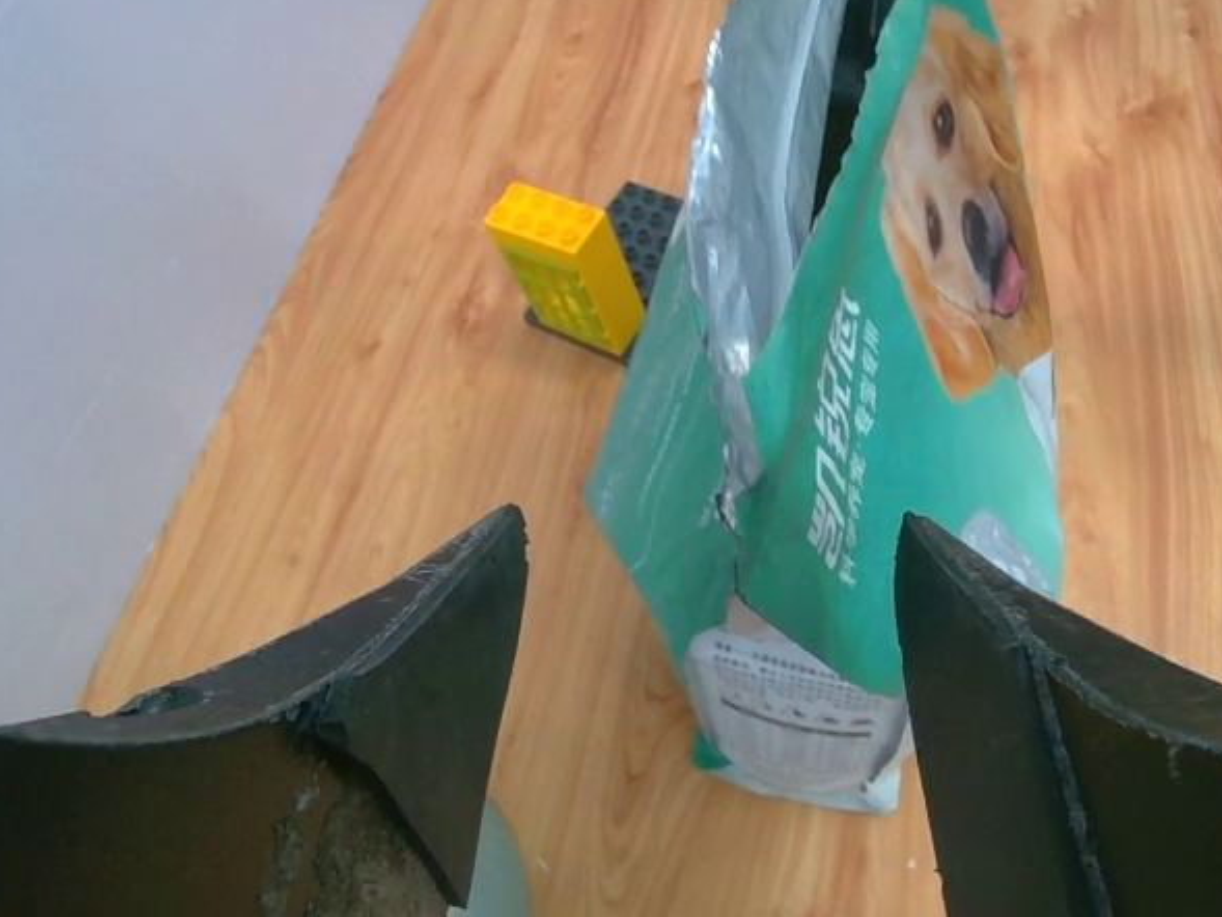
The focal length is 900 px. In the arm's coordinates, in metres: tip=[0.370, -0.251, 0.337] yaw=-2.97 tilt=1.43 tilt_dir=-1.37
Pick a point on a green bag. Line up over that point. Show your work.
Green bag: pixel (857, 440)
Where the gripper would land: (834, 796)
Error right in the picture ≈ 0.026 m
Error up in the picture ≈ 0.030 m
Picture right, in the arm's axes = (cos(yaw), sin(yaw)) = (cos(-2.97), sin(-2.97)) = (-0.985, -0.171)
Picture up, in the arm's axes = (-sin(yaw), cos(yaw)) = (0.171, -0.985)
Move = error right × picture right + error up × picture up = 0.026 × (-0.985, -0.171) + 0.030 × (0.171, -0.985) = (-0.020, -0.034) m
Target = tip + move = (0.370, -0.251) + (-0.020, -0.034) = (0.350, -0.285) m
Distance to move = √((-0.020)² + (-0.034)²) = 0.039 m
Already lined up (within 0.02 m)? 0.039 ≥ 0.02, so no
